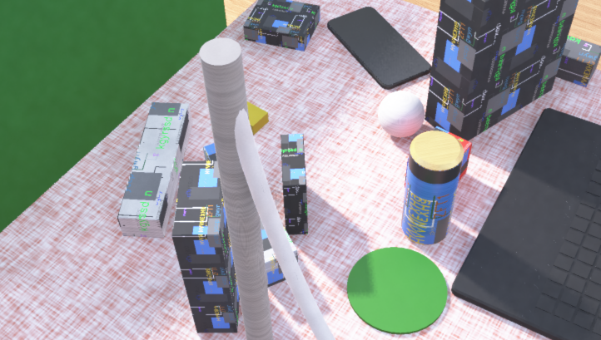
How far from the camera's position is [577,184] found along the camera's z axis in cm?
88.7

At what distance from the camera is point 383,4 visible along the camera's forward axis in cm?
113.3

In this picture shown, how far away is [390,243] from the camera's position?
0.855m

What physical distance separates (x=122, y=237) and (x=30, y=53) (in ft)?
1.099

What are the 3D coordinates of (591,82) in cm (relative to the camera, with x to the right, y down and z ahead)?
(38.0, -11.4, 101.3)

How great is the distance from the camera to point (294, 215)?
838 millimetres

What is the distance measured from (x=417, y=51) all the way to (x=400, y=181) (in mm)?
226

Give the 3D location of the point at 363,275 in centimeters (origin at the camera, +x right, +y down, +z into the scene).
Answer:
(6.7, 11.3, 82.4)

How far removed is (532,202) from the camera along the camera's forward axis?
872 millimetres

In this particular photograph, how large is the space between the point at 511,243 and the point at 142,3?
0.688 metres

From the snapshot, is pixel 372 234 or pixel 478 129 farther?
pixel 478 129

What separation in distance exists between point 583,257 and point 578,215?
0.056 meters

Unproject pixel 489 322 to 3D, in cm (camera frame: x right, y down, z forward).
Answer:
(19.2, 15.5, 78.9)

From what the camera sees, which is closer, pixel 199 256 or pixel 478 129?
pixel 199 256

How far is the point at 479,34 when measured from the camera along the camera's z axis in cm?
81.2

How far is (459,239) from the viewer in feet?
2.808

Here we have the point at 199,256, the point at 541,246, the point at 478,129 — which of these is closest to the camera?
the point at 199,256

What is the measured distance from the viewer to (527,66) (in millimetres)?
921

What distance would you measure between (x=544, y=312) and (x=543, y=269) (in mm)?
52

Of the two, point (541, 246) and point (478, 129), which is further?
point (478, 129)

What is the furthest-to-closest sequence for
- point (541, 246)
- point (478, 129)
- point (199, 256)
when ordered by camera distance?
1. point (478, 129)
2. point (541, 246)
3. point (199, 256)

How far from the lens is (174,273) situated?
0.836 metres

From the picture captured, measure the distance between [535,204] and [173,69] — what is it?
714 millimetres
